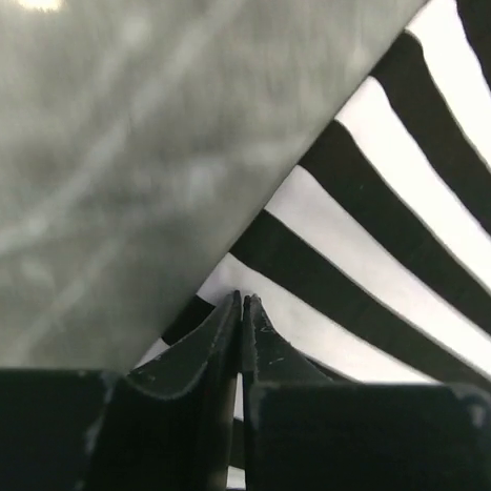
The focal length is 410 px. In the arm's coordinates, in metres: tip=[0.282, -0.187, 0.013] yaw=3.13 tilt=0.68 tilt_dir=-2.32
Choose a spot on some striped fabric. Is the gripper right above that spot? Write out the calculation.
Striped fabric: pixel (421, 252)
Where the gripper would land: (237, 300)
Gap right in the image ≈ 0.088 m
Gap up in the image ≈ 0.004 m
Image right, in the arm's axes = (cos(yaw), sin(yaw)) = (cos(3.13), sin(3.13)) = (-1.000, 0.012)
Image up, in the arm's axes = (-sin(yaw), cos(yaw)) = (-0.012, -1.000)
Move = gap right × image right + gap up × image up = 0.088 × (-1.000, 0.012) + 0.004 × (-0.012, -1.000) = (-0.088, -0.003) m
Target = tip + move = (0.282, -0.187) + (-0.088, -0.003) = (0.194, -0.190) m
Distance to move = √((-0.088)² + (-0.003)²) = 0.088 m
Lined up (within 0.02 m)? 0.088 ≥ 0.02, so no
